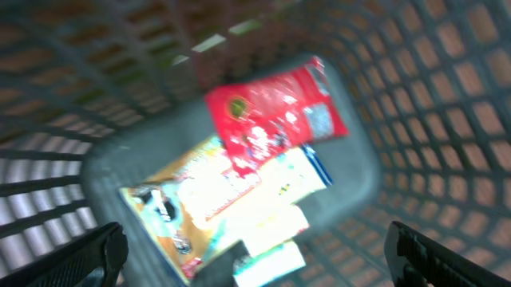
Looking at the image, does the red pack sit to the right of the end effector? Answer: yes
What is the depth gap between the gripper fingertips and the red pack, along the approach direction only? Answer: About 8.8 inches along the axis.
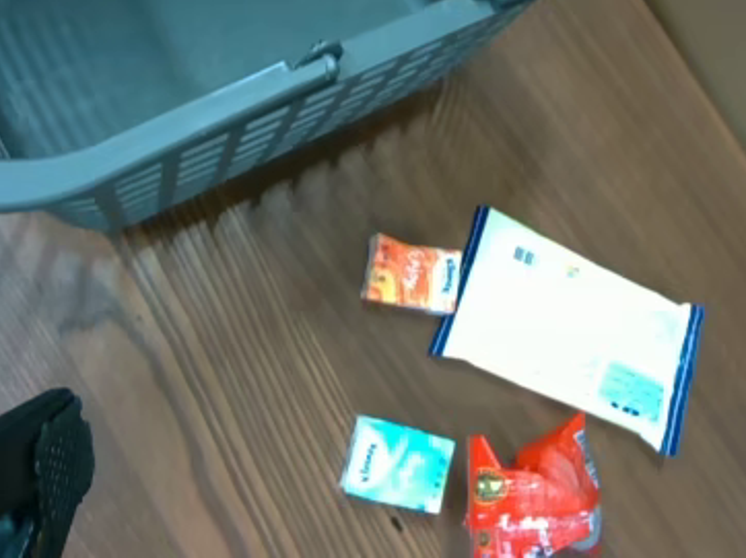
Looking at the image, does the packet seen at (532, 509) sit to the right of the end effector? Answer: yes
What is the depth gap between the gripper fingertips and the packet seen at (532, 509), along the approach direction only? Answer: About 10.2 inches along the axis.
